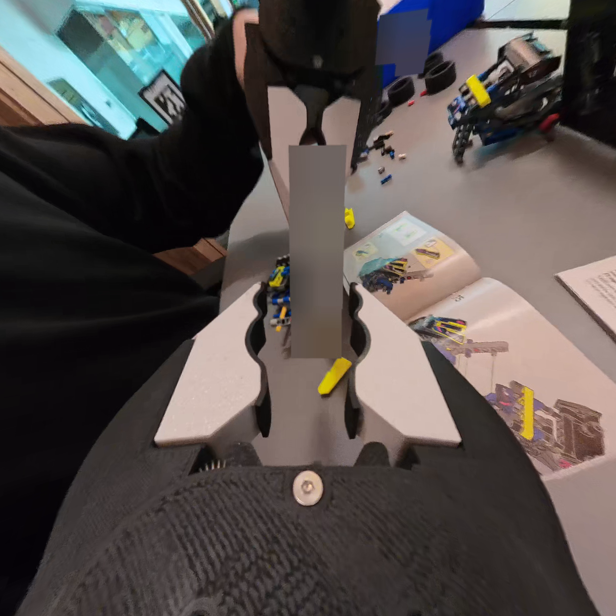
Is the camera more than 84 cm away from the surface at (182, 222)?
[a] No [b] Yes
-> a
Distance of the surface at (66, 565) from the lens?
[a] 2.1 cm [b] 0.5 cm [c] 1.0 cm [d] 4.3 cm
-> d
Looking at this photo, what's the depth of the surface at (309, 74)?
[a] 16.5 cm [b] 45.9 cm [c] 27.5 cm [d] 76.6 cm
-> a
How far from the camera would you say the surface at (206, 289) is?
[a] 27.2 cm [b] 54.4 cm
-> b
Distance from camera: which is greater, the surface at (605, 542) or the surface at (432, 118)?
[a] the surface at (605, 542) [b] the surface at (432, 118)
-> b
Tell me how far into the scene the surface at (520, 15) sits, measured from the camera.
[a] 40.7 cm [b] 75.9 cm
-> a
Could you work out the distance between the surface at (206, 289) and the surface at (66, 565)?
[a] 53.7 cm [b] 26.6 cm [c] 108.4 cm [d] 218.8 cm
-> a
